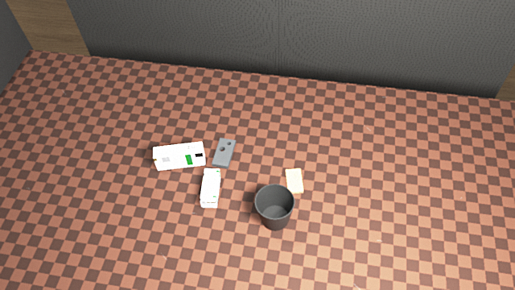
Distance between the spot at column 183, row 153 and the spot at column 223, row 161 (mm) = 90 millimeters
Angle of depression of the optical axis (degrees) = 55 deg
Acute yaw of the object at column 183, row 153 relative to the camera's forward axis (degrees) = 86 deg
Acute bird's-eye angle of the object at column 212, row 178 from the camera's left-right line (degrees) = 87 deg
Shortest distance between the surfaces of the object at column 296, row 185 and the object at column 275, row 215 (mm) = 32 millimeters
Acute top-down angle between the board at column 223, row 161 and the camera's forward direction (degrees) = 15 deg
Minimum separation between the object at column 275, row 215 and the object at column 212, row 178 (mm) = 90 millimeters
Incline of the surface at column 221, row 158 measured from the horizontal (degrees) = 0 deg
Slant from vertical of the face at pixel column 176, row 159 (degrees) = 0 deg
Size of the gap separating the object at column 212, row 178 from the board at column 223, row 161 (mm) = 21 millimeters
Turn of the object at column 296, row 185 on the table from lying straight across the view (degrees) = 86 deg
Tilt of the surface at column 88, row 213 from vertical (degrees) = 90 deg
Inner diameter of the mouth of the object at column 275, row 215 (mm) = 74 millimeters
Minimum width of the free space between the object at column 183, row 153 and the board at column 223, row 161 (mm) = 16 millimeters
